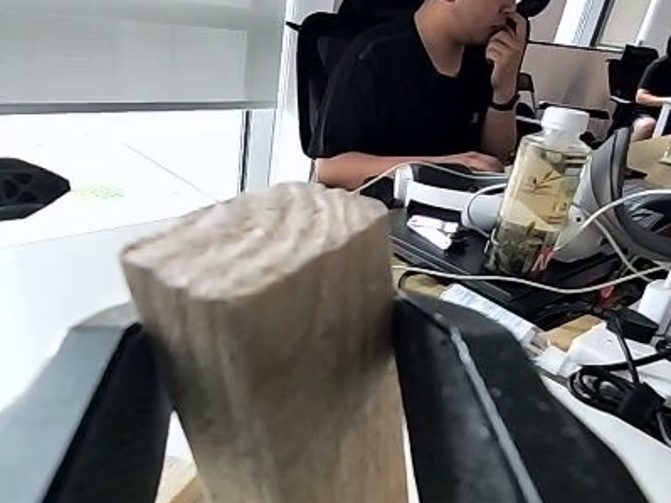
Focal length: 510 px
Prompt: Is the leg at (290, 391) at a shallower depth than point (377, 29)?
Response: Yes

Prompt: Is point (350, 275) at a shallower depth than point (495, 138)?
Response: Yes

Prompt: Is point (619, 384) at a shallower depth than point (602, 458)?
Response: No

